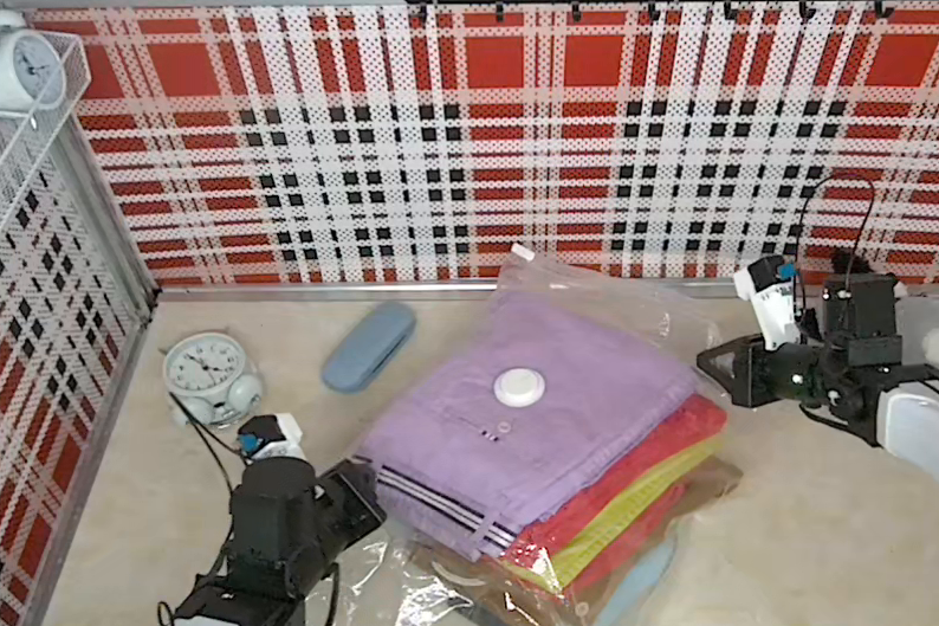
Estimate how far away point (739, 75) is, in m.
1.038
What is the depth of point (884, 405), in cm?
70.2
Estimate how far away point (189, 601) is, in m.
0.640
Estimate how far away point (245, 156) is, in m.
1.115
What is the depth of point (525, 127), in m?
1.090
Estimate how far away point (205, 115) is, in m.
1.062
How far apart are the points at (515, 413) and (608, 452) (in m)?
0.113
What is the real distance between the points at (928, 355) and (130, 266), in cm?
104.5
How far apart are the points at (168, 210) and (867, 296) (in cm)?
89.4
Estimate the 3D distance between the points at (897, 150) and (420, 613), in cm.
83.0
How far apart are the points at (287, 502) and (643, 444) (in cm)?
36.6
